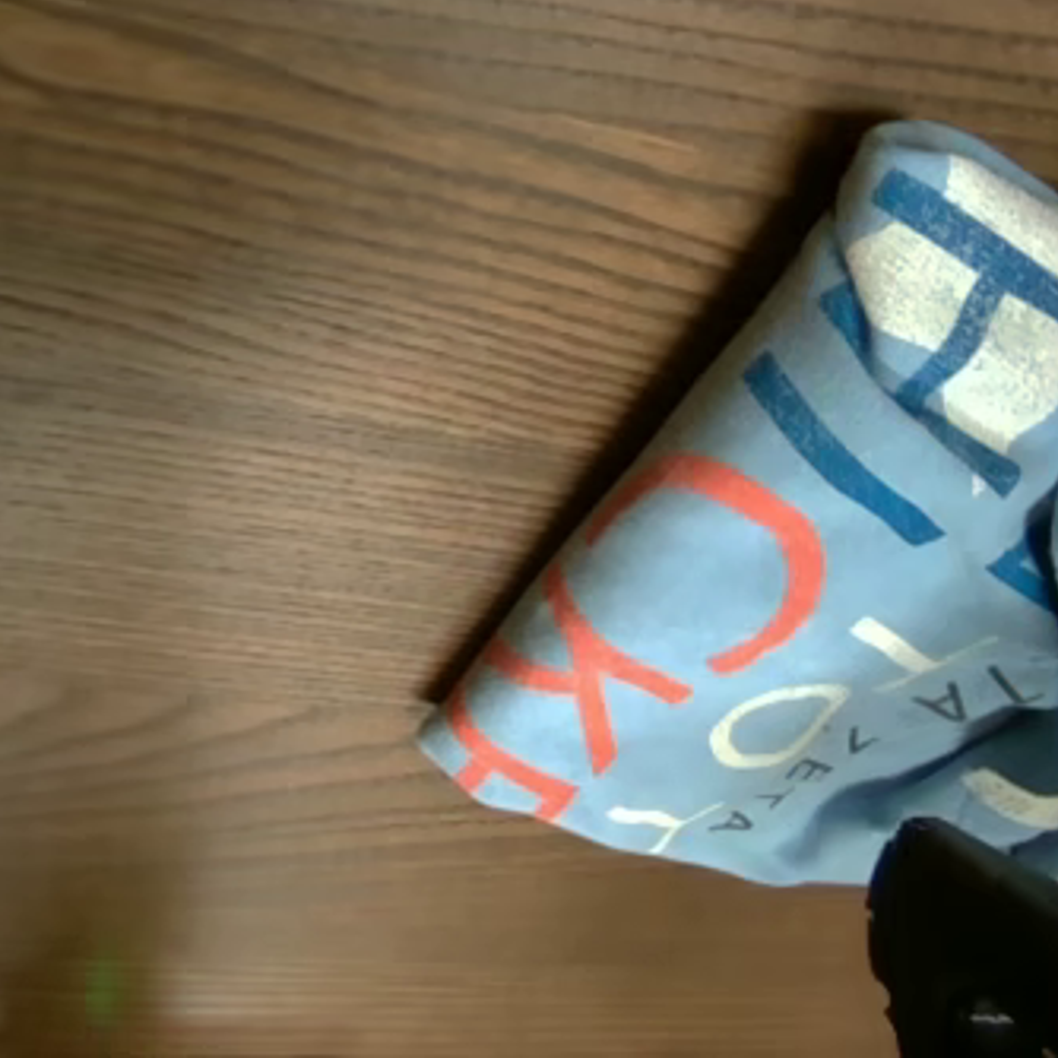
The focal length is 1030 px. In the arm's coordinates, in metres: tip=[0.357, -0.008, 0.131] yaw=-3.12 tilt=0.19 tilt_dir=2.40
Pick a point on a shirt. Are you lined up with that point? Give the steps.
Shirt: at (898, 521)
Where the gripper would land: (297, 280)
Gap right in the image: about 0.116 m
Gap up in the image: about -0.038 m
Image right, in the arm's axes = (cos(yaw), sin(yaw)) = (cos(-3.12), sin(-3.12)) = (-1.000, -0.022)
Image up, in the arm's axes = (-sin(yaw), cos(yaw)) = (0.022, -1.000)
Move = gap right * image right + gap up * image up = 0.116 * (-1.000, -0.022) + (-0.038) * (0.022, -1.000) = (-0.117, 0.035) m
New position = tip + move = (0.357, -0.008) + (-0.117, 0.035) = (0.240, 0.027) m
Length of the move = sqrt((-0.117)^2 + 0.035^2) = 0.122 m
Lined up (within 0.02 m)? 0.122 >= 0.02, so no
